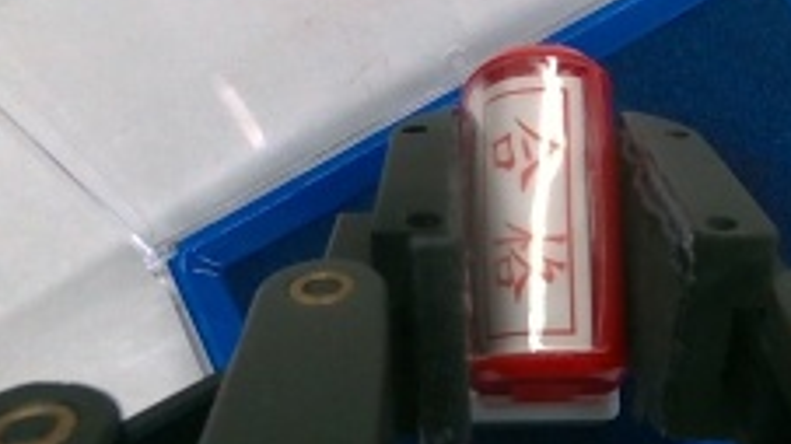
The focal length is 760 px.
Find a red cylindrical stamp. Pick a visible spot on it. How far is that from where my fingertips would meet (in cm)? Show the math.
Where the fingertips would meet: at (520, 219), depth ≈ 10.8 cm
Red cylindrical stamp: at (533, 99), depth ≈ 10.8 cm
Forward = object depth - fingertip depth = 10.8 - 10.8 = 0.0 cm
Right of the fingertips ≈ 0.2 cm
Down from the fingertips ≈ -1.7 cm
Distance = √(forward² + right² + down²) = √(0.0² + 0.2² + (-1.7)²) = 1.7 cm
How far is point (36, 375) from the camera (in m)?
0.15
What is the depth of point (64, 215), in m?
0.16
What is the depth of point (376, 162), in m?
0.14
